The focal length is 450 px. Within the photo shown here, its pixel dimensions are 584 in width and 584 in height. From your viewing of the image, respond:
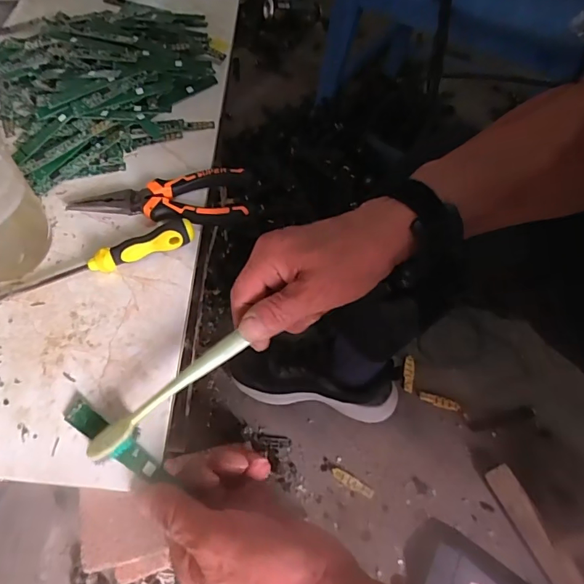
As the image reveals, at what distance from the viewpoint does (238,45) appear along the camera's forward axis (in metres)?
1.00

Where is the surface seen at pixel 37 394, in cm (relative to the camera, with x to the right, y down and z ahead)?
(-17.3, 6.8, 29.7)

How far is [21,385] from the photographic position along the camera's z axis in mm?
299

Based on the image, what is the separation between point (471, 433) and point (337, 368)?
240 millimetres

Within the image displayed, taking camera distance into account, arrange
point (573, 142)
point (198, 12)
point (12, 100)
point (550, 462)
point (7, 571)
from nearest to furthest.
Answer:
1. point (573, 142)
2. point (12, 100)
3. point (198, 12)
4. point (7, 571)
5. point (550, 462)

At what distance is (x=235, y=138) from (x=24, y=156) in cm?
60.9

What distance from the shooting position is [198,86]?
1.478ft

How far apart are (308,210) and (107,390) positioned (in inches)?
20.55

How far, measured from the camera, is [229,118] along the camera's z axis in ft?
3.14

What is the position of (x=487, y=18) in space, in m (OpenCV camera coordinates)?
(0.230, -0.329, 0.540)

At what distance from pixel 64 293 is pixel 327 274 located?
0.20 m

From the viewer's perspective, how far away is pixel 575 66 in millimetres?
567

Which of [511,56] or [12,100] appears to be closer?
[12,100]

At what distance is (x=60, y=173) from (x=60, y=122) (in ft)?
0.18

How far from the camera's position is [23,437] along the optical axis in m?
0.28

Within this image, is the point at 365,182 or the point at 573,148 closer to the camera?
the point at 573,148

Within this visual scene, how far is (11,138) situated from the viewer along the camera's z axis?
406 mm

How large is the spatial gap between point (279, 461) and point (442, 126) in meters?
0.73

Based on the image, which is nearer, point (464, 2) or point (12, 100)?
point (12, 100)

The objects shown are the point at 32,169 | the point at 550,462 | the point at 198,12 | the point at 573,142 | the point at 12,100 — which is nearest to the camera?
the point at 573,142

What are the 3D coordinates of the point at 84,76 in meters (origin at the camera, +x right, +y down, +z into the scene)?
(-0.207, -0.215, 0.409)

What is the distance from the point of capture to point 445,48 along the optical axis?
529mm

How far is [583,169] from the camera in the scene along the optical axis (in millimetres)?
327
